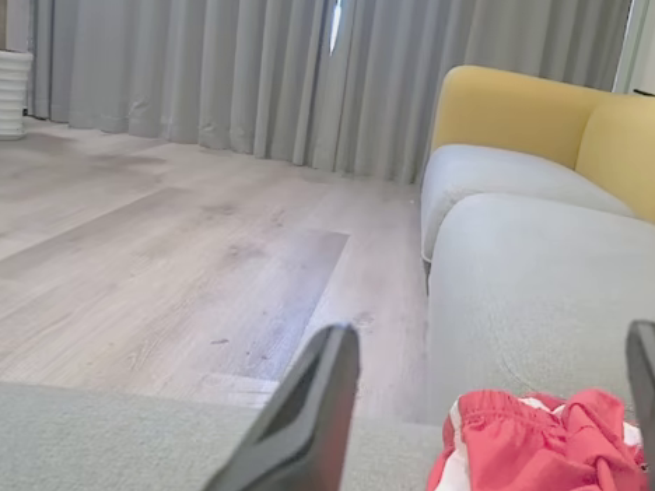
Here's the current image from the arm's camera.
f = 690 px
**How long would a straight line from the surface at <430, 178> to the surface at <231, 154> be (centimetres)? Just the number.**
157.0

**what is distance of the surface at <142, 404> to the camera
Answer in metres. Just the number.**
0.464

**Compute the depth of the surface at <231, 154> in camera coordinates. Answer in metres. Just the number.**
3.732

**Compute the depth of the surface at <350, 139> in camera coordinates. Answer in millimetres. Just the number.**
3711

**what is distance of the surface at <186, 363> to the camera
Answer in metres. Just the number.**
1.340

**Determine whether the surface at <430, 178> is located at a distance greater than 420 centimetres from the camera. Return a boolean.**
False

